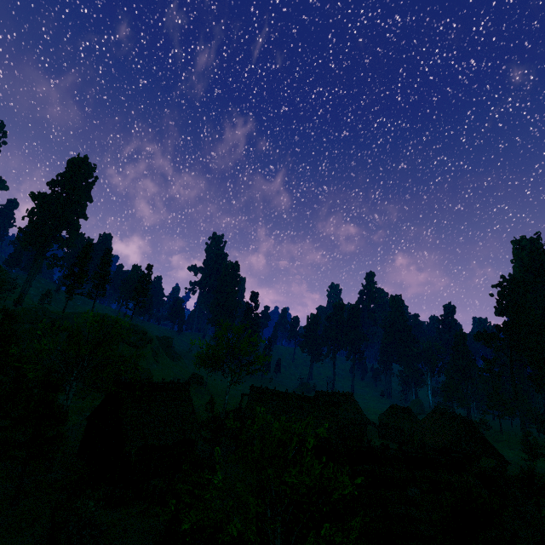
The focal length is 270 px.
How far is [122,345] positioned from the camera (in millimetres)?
62469

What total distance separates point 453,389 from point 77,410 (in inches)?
3347

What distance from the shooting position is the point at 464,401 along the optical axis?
238 ft

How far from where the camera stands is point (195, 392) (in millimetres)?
60688

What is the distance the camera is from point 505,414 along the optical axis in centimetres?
6316

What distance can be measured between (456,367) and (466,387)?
18.3 ft

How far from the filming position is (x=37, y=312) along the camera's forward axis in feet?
160

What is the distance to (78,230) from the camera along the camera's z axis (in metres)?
76.3

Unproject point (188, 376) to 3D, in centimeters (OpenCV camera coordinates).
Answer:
(-2187, 2720, 7106)

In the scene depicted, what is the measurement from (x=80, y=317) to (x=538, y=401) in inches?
4577

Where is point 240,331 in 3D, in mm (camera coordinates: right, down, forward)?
(-5343, 9902, 45594)

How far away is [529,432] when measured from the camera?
148 ft

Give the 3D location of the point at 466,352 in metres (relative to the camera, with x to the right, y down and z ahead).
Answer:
(56.56, 23.50, 79.56)

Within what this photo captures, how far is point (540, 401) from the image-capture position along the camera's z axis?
71875 mm

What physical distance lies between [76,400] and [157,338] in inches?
1334

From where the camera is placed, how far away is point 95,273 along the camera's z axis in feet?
226
